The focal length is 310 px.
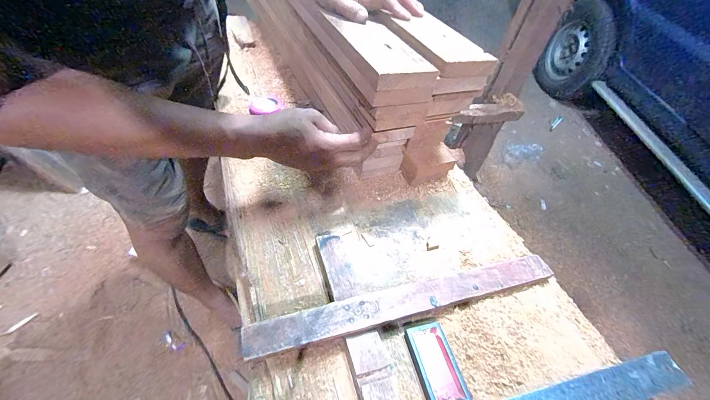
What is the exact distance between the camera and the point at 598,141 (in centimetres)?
206.4

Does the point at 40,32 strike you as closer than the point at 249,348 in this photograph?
No

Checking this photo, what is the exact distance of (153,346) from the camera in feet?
2.92

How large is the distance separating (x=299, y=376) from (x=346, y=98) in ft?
1.24

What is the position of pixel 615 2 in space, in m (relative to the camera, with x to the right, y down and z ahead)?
(1.533, -1.160, 1.831)

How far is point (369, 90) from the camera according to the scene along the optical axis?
37.3 centimetres

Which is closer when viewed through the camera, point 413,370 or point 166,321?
point 413,370

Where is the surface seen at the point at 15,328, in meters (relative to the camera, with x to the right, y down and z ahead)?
(-0.954, 0.361, 0.874)

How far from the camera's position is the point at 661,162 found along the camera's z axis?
1.72 m

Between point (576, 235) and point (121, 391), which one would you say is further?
point (576, 235)

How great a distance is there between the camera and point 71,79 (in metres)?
0.29

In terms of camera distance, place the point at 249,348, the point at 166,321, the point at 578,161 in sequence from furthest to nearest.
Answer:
1. the point at 578,161
2. the point at 166,321
3. the point at 249,348

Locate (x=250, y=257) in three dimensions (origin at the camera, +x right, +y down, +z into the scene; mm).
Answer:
(-138, 76, 407)

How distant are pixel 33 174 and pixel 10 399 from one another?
781 millimetres

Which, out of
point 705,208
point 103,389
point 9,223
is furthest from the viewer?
point 705,208

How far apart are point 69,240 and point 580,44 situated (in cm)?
295.7

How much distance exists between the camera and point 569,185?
184.4 cm

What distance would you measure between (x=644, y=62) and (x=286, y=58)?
2.02m

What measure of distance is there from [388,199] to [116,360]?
0.90m

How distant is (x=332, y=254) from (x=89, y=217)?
3.946 ft

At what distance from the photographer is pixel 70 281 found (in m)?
0.98

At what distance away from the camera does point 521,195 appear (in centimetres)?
172.3

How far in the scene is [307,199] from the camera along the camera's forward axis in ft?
1.59
